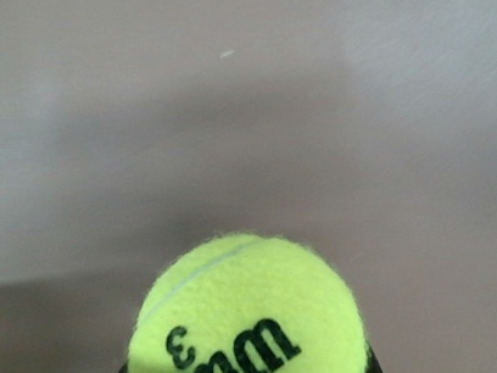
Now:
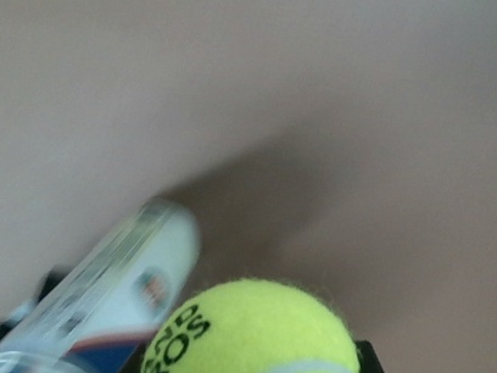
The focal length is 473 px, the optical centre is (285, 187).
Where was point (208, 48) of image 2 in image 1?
[32, 194]
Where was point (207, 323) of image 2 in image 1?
moved
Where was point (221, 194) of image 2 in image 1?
out of view
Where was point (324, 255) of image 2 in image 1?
out of view
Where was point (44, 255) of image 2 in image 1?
out of view
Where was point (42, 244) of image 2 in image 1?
out of view
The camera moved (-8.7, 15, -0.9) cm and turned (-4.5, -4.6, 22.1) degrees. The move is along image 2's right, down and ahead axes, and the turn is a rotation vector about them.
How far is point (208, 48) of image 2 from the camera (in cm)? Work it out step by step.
Match in image 1: (32, 194)
Lens distortion: small
Corrected for the turn = (32, 194) rotated by (4.5, 4.6, -22.1) degrees = (92, 242)
Parallax in y = 242 - 48 = 194 px
Pixels from centre = 242 - 187 = 55 px
Depth = (focal length * move down - pixels from centre * move ahead) / parallax = (473 * 15 - 55 * (-0.9)) / 194 = (7095 - (-49.5)) / 194 = 7144.5 / 194 = 36.8 cm
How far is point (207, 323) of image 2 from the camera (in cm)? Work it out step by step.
Match in image 1: it moved, so can't triangulate
Estimated depth ≈ 12.8 cm
